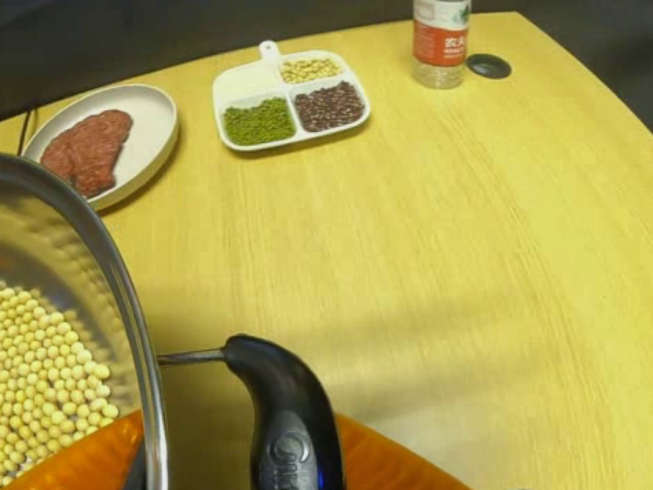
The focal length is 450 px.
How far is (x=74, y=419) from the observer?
14.6 cm

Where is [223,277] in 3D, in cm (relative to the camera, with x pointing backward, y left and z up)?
(-34.9, 8.3, -3.0)

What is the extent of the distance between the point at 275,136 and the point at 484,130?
8.42 inches

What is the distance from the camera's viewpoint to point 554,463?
0.762 feet

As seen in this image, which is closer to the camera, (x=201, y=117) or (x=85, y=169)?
(x=85, y=169)

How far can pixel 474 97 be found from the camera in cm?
44.9

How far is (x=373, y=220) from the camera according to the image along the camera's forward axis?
0.37m

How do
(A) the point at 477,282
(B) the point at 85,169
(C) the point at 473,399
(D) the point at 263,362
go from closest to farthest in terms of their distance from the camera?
1. (D) the point at 263,362
2. (C) the point at 473,399
3. (A) the point at 477,282
4. (B) the point at 85,169

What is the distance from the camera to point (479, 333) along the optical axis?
0.984 ft

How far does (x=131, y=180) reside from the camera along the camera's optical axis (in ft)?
1.28

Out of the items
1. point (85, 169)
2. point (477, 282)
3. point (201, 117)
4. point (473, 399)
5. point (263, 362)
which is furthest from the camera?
point (201, 117)

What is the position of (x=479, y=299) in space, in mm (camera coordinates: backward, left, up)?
(-316, -116, -46)

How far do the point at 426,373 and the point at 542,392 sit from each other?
8.7 centimetres

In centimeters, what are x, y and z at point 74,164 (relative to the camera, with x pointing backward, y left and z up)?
(-41.0, 26.7, 9.9)

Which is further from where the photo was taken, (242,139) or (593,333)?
(242,139)

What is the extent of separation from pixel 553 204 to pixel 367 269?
0.18 metres

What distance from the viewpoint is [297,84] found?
45.8 cm

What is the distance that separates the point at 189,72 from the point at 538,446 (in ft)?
2.00

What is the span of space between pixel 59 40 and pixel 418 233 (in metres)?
0.53

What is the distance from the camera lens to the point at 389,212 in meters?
0.37

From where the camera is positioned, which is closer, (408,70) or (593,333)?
(593,333)

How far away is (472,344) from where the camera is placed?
296 millimetres

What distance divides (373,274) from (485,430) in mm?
156
